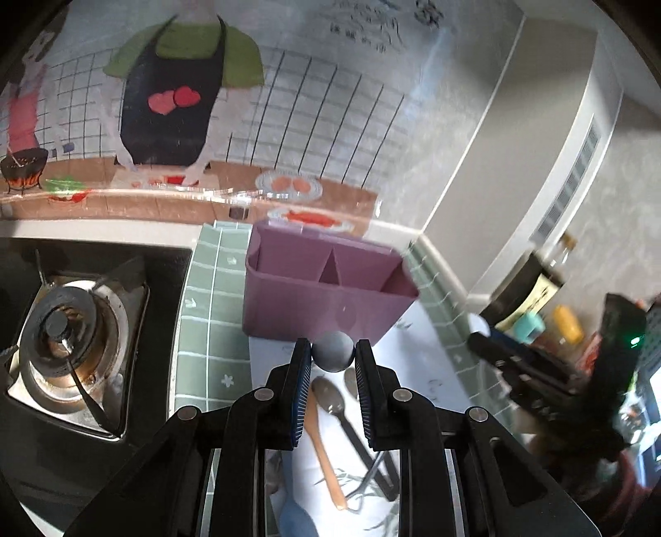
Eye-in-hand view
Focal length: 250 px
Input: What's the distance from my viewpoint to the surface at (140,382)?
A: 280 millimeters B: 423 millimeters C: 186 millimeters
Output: C
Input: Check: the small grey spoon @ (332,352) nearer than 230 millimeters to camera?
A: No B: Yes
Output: B
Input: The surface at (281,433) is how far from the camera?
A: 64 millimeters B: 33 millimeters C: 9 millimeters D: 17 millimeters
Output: A
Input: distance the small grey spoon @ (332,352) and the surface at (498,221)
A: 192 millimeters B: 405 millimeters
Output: B
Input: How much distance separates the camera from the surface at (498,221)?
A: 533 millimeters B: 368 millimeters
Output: B
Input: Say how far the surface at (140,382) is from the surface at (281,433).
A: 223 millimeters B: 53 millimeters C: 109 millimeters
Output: A
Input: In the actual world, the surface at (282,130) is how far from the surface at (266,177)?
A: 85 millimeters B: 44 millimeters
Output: A
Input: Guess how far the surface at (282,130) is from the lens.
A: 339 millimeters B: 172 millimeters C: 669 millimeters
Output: A
